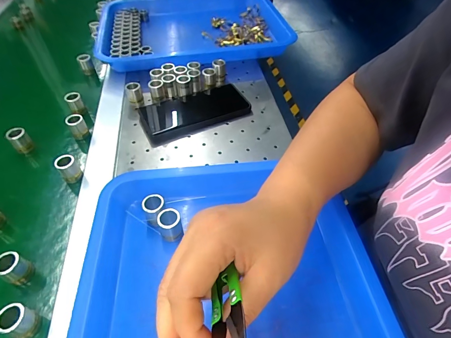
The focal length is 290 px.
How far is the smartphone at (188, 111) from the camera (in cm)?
45.6
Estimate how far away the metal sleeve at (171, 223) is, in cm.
30.0
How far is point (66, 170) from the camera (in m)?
0.36
